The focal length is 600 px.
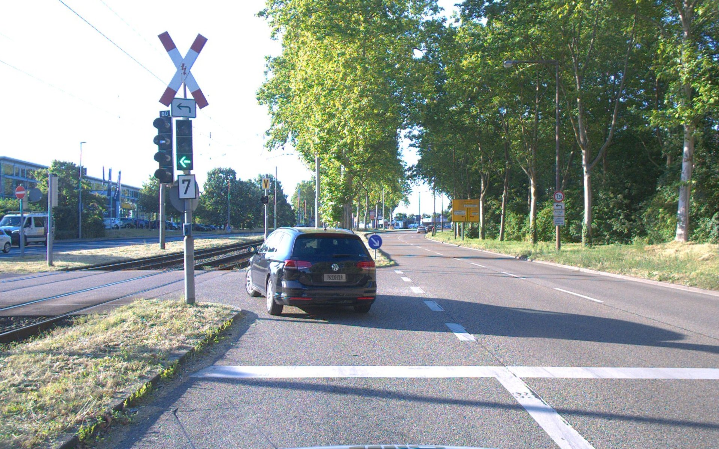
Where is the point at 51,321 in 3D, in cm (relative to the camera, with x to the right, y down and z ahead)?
(-491, 150, 945)

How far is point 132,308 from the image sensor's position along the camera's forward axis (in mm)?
10457

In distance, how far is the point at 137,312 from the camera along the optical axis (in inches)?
359

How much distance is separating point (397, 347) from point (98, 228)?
232 ft

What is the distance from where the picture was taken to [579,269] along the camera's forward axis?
24.6 metres

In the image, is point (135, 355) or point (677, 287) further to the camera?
point (677, 287)

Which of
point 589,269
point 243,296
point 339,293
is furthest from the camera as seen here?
point 589,269

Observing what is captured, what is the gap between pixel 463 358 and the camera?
7169 mm

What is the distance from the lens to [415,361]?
6943mm

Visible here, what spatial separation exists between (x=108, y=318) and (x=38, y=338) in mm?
951

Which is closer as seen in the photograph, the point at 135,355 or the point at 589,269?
the point at 135,355

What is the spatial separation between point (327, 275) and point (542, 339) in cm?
332

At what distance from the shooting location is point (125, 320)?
8.83m

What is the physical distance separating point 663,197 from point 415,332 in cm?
3518

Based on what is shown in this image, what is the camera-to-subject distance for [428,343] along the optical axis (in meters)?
8.04

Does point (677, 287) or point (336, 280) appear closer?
point (336, 280)

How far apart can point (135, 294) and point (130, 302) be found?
7.08 feet

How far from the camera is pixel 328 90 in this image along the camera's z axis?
31.5m

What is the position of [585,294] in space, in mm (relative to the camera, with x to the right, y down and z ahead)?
(5371, 1710, 14734)

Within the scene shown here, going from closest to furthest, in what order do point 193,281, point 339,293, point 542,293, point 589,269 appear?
point 339,293 < point 542,293 < point 193,281 < point 589,269

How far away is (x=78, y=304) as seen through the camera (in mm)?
11459

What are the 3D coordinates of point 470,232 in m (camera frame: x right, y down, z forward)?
(13.49, 1.44, 77.31)

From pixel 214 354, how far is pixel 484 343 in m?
3.47
